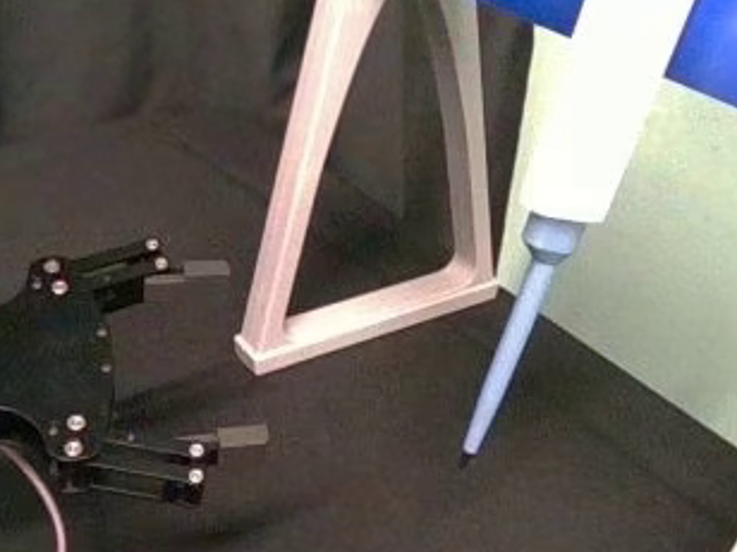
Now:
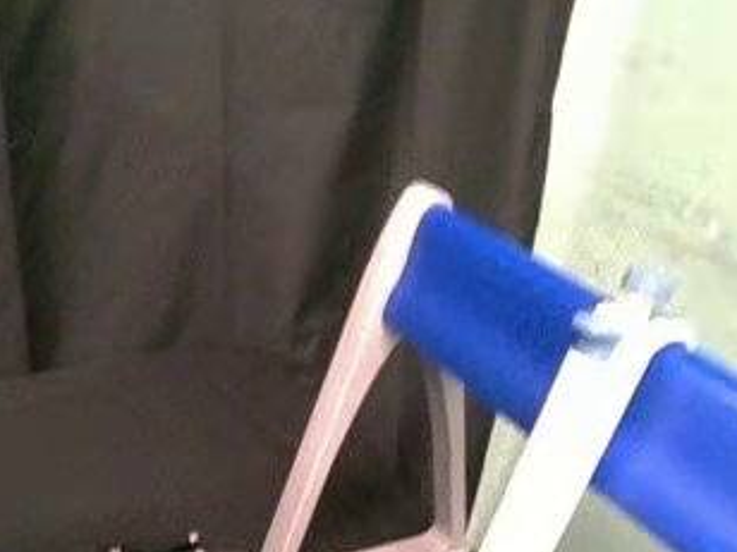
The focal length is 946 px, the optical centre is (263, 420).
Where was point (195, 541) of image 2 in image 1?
[154, 249]
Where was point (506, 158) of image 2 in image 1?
out of view
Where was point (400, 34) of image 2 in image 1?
out of view
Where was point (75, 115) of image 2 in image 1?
out of view
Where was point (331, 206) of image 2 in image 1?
out of view
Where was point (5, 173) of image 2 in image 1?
out of view
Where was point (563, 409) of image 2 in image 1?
out of view
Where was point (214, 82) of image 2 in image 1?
out of view
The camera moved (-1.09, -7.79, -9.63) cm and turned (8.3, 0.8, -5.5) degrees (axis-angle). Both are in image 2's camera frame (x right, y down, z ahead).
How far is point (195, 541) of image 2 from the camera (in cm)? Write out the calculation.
Same point in image 1: (154, 249)
Lens distortion: small
With the camera's turn undone = (154, 249) rotated by (-8.3, -0.8, 5.5) degrees = (153, 377)
Shift in y = 377 - 541 = -164 px
Pixels from centre = 377 - 420 = -43 px
Depth = (focal length * move down - pixels from centre * move ahead) / shift = (946 * (-7.79) - (-43) * (-9.63)) / (-164) = (-7369.34 - 414.09) / (-164) = -7783.43 / (-164) = 47.5 cm
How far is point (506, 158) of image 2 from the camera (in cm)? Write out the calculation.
Same point in image 1: out of view, so can't triangulate
Depth: about 85.4 cm
